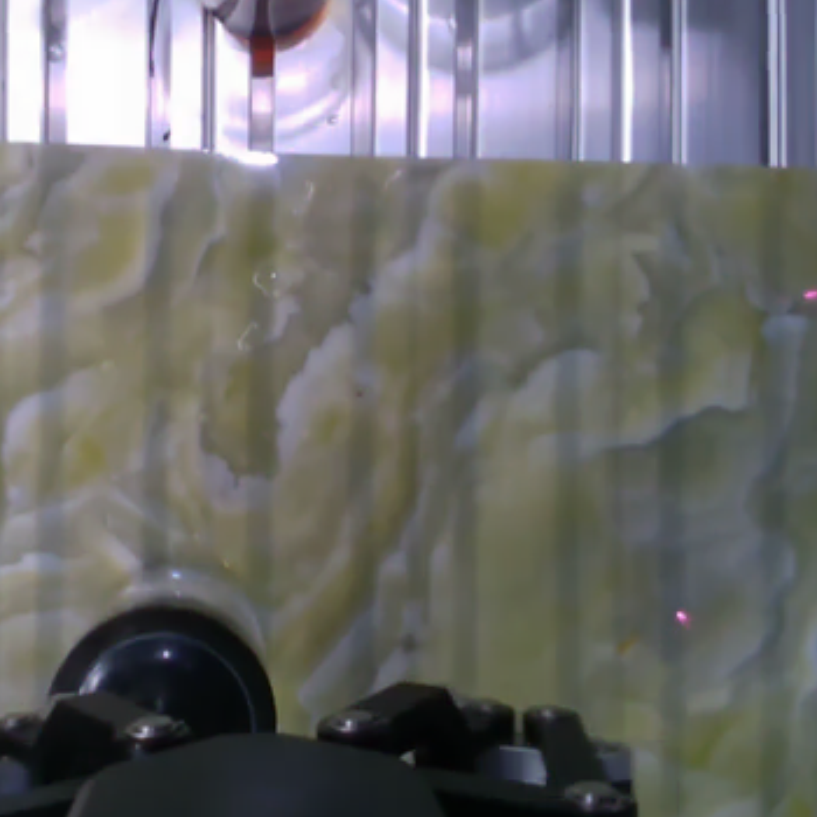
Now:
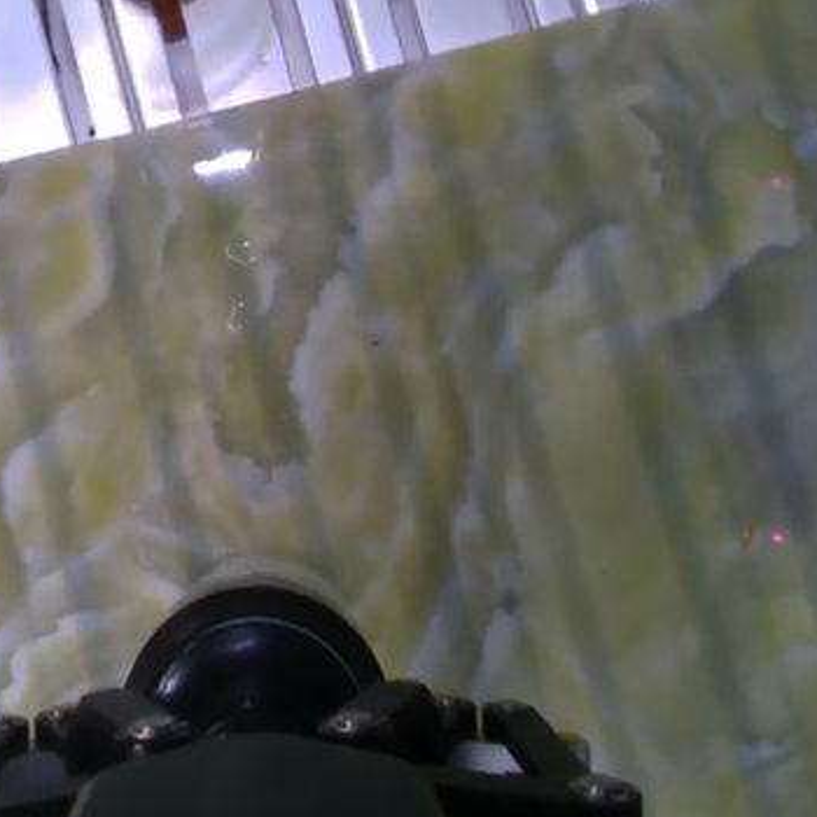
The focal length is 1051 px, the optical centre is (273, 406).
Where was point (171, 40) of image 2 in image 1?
[257, 76]
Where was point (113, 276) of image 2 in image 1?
[150, 272]
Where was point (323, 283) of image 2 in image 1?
[330, 329]
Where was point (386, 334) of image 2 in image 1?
[371, 388]
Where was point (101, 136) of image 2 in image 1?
[174, 146]
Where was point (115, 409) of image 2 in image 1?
[120, 387]
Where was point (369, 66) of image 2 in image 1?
[422, 152]
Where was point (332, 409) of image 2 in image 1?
[306, 440]
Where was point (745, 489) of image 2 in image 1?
[634, 604]
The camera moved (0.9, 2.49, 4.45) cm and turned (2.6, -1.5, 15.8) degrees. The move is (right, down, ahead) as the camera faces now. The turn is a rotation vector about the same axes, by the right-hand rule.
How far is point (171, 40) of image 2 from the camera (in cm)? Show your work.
In image 1: (257, 76)
Lens distortion: small
Corrected for the turn = (257, 76) rotated by (-2.6, 1.5, -15.8) degrees = (203, 140)
Shift in y = 140 - 40 = 100 px
Pixels from centre = 140 - 406 = -266 px
Depth = (focal length · move down - pixels from centre · move ahead) / shift = (1051 · 2.49 - (-266) · 4.45) / 100 = (2616.99 - (-1183.7)) / 100 = 3800.69 / 100 = 38.0 cm
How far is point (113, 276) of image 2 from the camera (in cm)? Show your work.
In image 1: (150, 272)
Lens distortion: small
Corrected for the turn = (150, 272) rotated by (-2.6, 1.5, -15.8) degrees = (153, 354)
Shift in y = 354 - 276 = 78 px
Pixels from centre = 354 - 406 = -52 px
Depth = (focal length · move down - pixels from centre · move ahead) / shift = (1051 · 2.49 - (-52) · 4.45) / 78 = (2616.99 - (-231.4)) / 78 = 2848.39 / 78 = 36.5 cm
